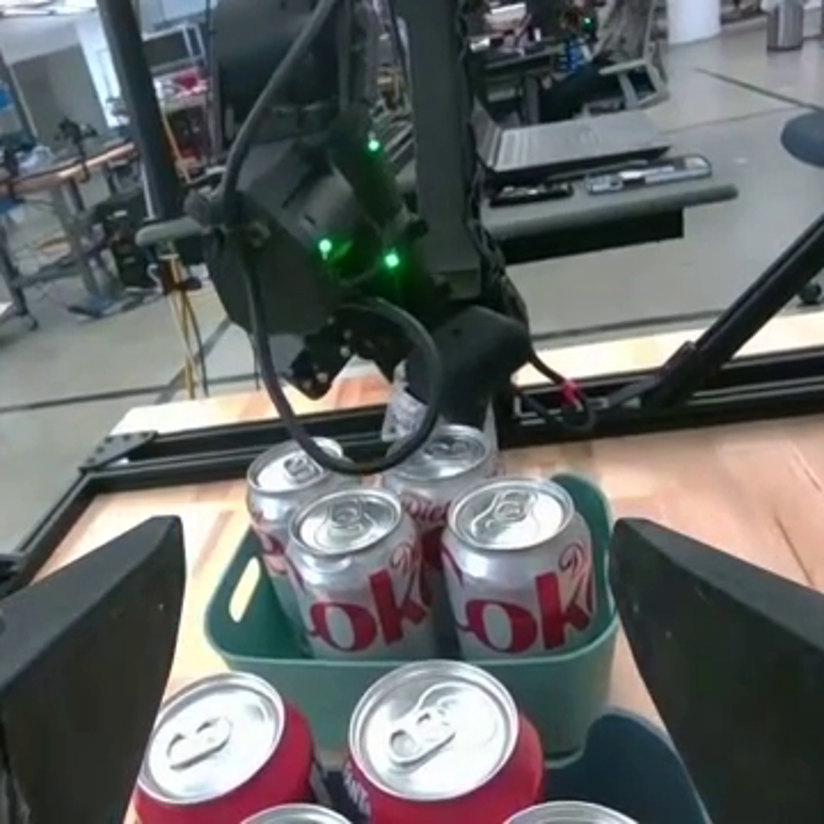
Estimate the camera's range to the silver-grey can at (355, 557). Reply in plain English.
The silver-grey can at (355, 557) is at a depth of 0.326 m.
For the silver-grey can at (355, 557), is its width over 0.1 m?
No
